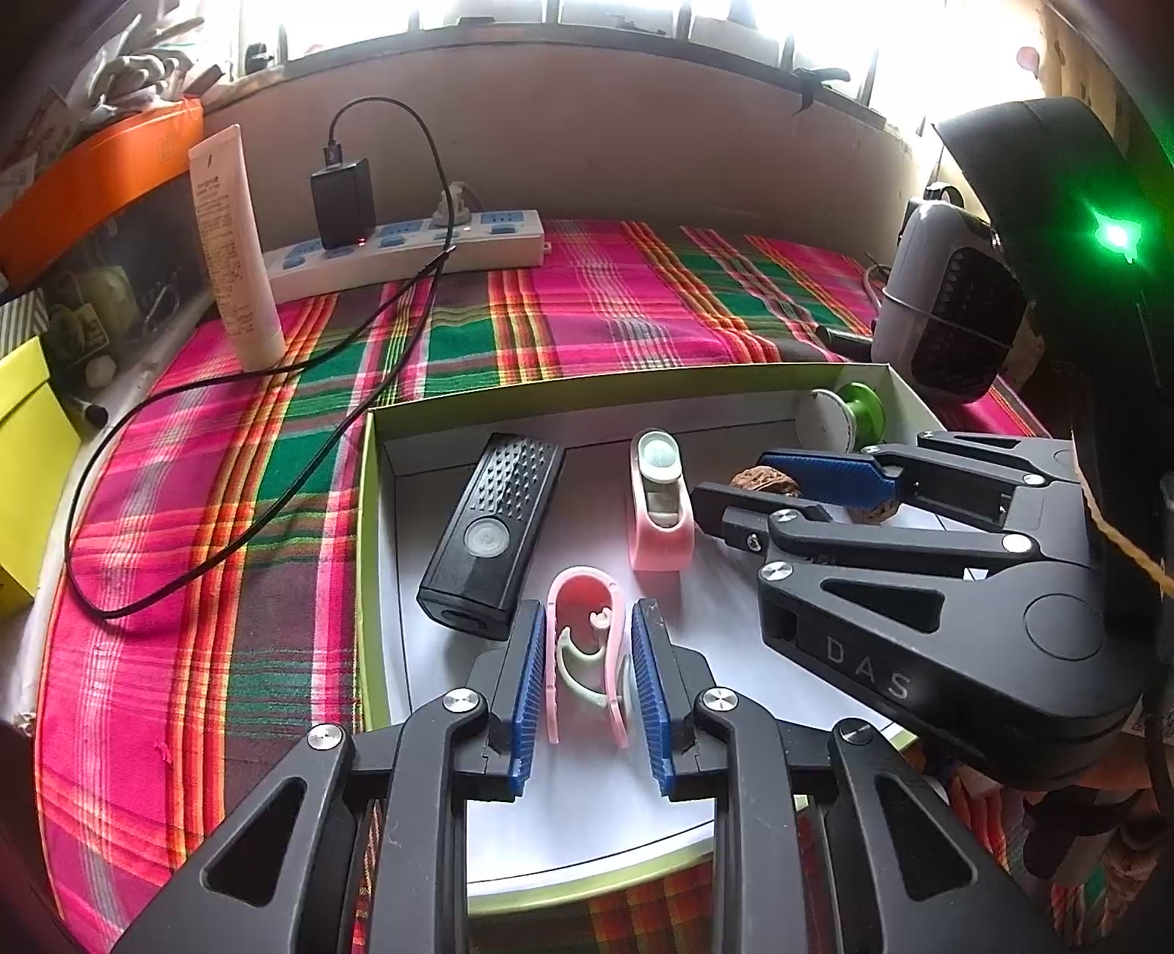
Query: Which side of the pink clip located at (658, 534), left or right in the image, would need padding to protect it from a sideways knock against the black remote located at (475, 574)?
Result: Left.
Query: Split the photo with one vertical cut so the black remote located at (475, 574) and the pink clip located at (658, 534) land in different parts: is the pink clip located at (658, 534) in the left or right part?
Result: Right.
